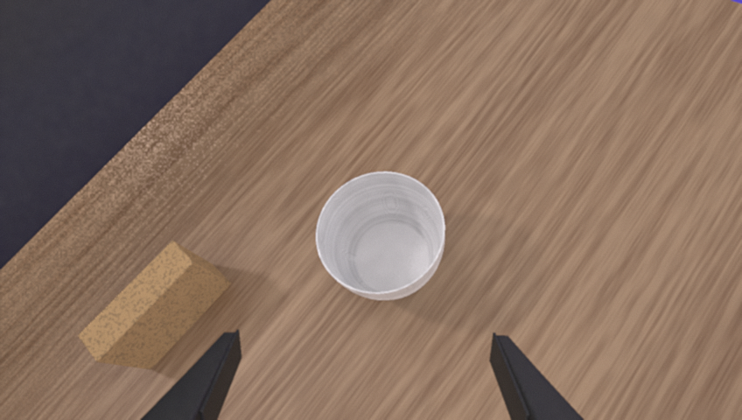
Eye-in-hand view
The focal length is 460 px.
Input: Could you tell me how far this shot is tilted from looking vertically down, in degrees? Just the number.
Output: 26
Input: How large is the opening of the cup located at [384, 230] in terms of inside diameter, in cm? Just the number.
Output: 9.6
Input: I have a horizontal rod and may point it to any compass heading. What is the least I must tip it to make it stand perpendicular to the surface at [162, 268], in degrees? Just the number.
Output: 90
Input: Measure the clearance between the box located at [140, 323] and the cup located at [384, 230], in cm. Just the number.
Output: 10.4
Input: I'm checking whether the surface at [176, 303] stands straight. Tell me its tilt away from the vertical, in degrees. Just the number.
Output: 0
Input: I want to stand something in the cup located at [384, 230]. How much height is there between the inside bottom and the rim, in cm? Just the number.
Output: 6.8
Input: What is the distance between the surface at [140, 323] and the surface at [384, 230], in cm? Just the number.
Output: 21.4
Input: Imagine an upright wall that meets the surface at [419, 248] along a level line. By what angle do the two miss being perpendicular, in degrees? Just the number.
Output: 0
